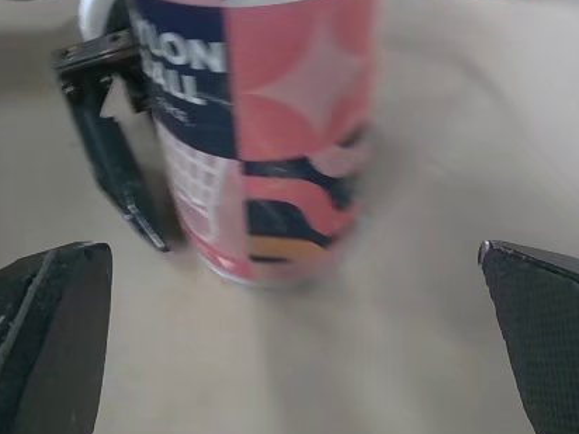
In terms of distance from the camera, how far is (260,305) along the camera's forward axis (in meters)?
0.18

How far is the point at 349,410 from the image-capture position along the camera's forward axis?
0.15 m

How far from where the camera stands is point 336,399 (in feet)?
0.51

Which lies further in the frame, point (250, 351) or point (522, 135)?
point (522, 135)

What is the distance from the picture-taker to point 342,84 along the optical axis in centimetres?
13.7

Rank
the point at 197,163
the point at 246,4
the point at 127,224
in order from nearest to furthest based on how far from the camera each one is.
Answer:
1. the point at 246,4
2. the point at 197,163
3. the point at 127,224

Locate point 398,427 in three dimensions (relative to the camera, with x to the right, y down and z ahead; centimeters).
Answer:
(2.9, 5.7, 15.0)

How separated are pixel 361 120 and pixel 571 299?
84 mm

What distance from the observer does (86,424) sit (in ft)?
0.25

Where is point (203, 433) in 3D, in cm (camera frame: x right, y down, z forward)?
(-2.4, 5.9, 14.8)

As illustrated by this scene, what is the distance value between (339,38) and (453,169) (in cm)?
10.0

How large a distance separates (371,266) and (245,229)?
0.153ft

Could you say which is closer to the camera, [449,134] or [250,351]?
[250,351]

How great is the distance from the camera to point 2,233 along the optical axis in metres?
0.19

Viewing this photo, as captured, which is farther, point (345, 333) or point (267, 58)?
point (345, 333)

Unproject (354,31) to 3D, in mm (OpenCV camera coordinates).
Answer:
(15, -44, 129)

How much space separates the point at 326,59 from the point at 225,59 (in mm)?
24

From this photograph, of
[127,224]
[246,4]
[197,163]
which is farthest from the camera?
[127,224]

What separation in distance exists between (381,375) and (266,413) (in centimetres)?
3.5

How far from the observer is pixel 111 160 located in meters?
0.19

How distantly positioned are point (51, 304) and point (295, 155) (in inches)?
3.50

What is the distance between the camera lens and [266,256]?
172 mm

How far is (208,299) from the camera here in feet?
0.58
